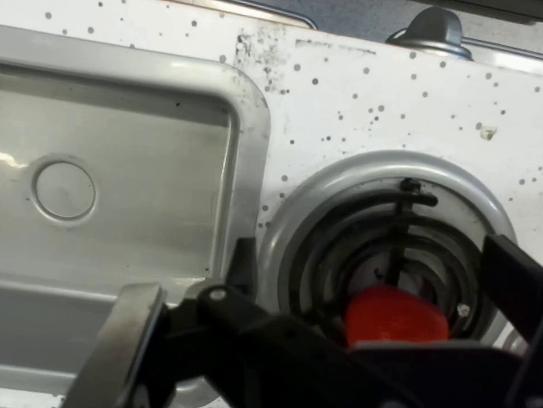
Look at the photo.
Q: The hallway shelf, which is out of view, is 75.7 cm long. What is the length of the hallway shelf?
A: 75.7 cm
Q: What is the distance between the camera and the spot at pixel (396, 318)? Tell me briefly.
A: Its depth is about 17.9 cm.
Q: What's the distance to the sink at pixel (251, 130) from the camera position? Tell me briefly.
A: The depth is 19.7 cm.
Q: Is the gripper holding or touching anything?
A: It doesn't appear to be gripping anything, though I can't tell for certain whether it's touching the red object near it.
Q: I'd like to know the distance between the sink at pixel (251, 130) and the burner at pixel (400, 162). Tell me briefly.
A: Estimated: 7.3 cm.
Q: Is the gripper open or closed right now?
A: The gripper looks open, with its fingers spread apart.
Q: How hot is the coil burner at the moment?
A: I can't tell its temperature from a photo.
